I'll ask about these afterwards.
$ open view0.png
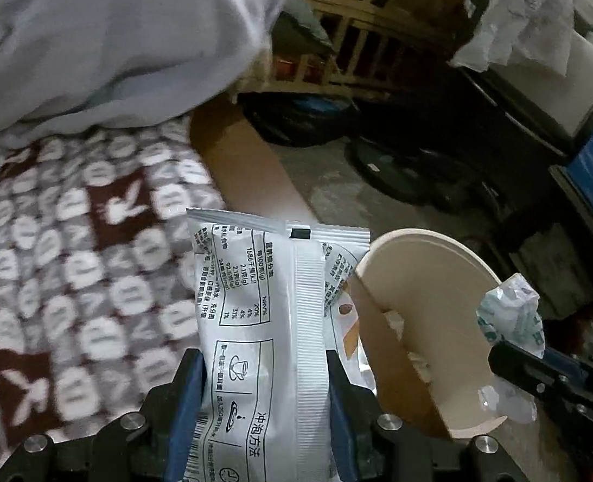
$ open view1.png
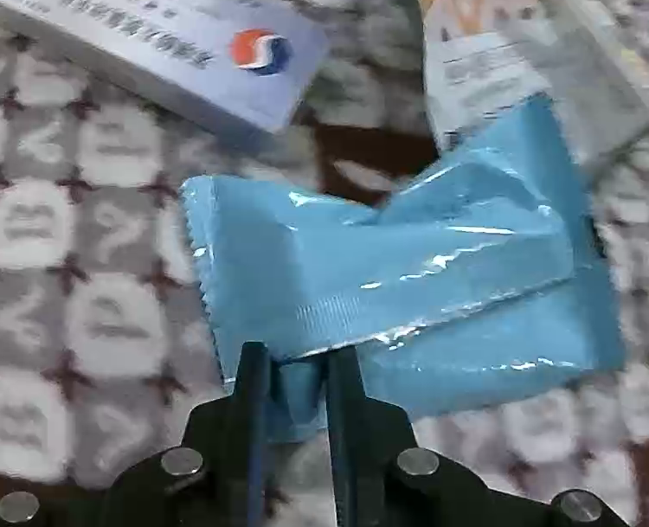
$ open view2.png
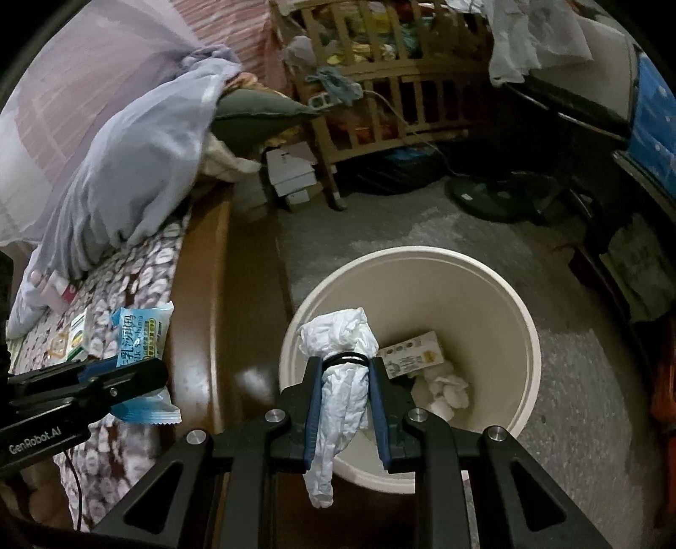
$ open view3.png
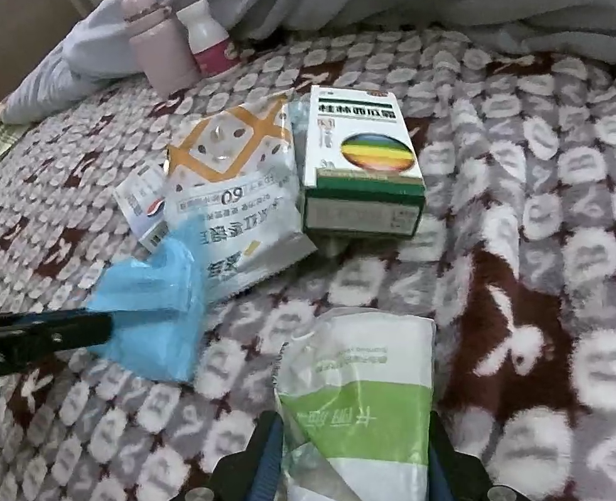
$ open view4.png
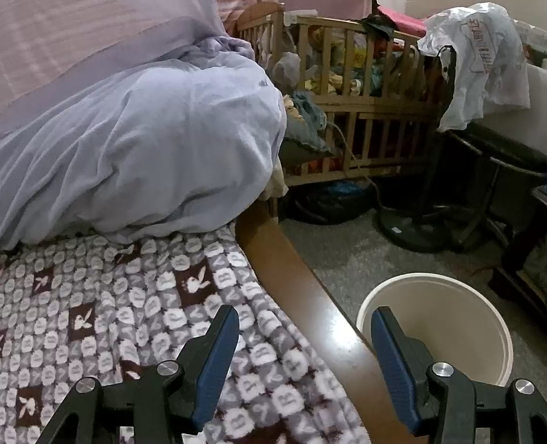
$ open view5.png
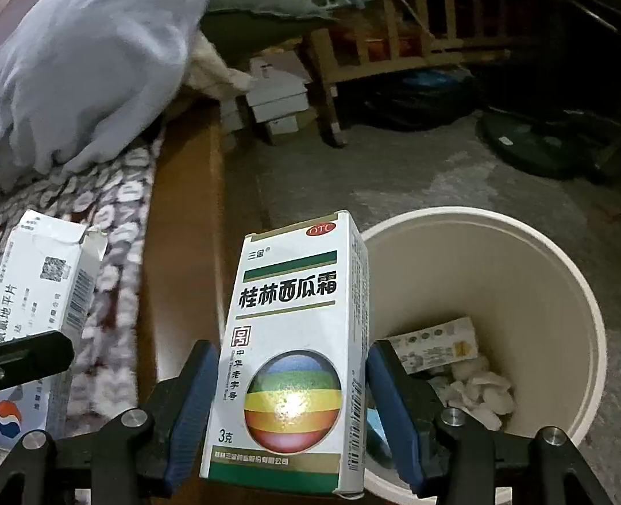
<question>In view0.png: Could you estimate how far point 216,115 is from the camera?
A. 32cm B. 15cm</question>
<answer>A.</answer>
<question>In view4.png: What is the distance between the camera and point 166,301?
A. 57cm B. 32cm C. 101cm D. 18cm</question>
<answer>B.</answer>
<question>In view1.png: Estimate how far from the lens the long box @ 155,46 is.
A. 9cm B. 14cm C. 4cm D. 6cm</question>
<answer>B.</answer>
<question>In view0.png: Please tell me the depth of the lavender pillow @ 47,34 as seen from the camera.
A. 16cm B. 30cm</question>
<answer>A.</answer>
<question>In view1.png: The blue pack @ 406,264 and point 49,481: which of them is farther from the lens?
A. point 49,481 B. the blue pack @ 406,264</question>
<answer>B.</answer>
